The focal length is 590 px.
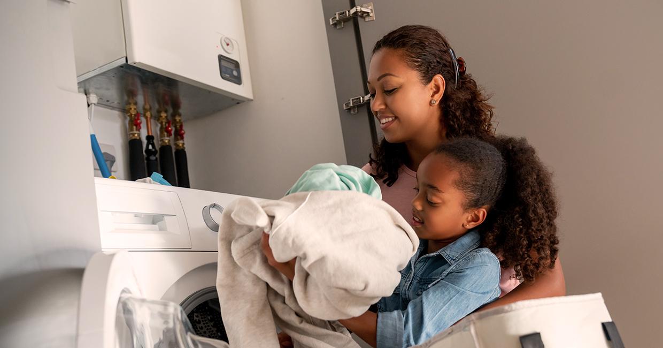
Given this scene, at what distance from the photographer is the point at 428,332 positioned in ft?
3.38

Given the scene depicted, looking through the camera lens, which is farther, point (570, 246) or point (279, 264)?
point (570, 246)

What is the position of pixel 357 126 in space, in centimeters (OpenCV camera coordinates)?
(9, -16, 194)

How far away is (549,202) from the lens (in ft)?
4.08

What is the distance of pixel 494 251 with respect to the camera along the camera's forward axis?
1219mm

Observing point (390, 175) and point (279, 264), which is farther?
point (390, 175)

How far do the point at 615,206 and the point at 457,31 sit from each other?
2.24ft

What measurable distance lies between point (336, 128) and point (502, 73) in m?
0.59

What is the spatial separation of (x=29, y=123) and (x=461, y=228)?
2.70ft

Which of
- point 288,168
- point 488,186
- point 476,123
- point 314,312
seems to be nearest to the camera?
point 314,312

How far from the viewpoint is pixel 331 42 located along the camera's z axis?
2.01m

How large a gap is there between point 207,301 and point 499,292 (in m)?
0.58

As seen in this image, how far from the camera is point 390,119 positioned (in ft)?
4.96

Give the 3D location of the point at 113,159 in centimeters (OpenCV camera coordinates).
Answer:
(-75, -5, 203)

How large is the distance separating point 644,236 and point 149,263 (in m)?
1.23

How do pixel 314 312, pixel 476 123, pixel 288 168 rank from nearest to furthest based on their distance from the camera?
pixel 314 312
pixel 476 123
pixel 288 168

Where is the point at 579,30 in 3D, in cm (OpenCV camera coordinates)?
(70, -40, 166)

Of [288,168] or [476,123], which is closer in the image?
[476,123]

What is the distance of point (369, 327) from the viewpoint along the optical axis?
3.37 ft

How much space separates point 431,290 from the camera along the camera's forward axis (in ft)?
3.50

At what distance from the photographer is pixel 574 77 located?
165 cm

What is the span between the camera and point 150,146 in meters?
2.13

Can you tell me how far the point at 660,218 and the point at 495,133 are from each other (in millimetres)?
485
